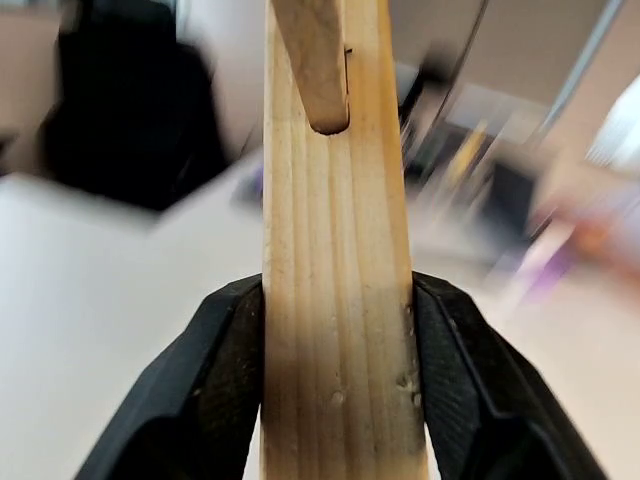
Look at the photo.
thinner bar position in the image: column 315, row 55
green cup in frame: no
